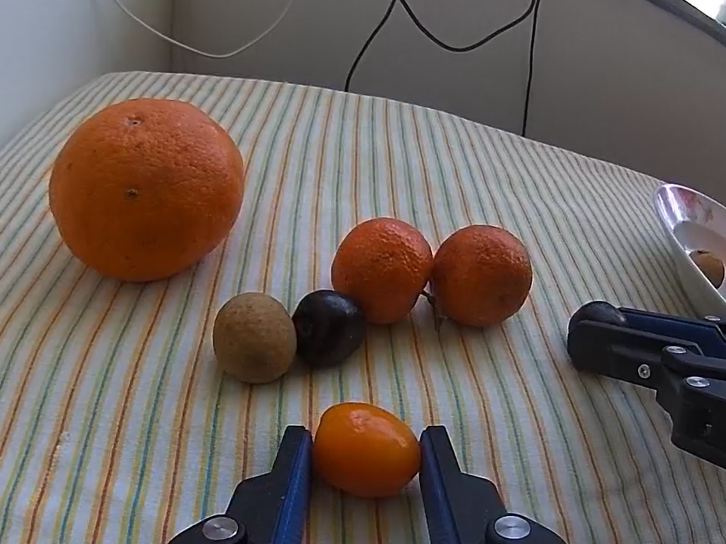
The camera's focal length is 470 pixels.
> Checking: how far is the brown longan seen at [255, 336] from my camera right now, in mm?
124 millimeters
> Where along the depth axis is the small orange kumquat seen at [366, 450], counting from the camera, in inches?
4.2 inches
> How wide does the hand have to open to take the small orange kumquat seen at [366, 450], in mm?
26 millimeters
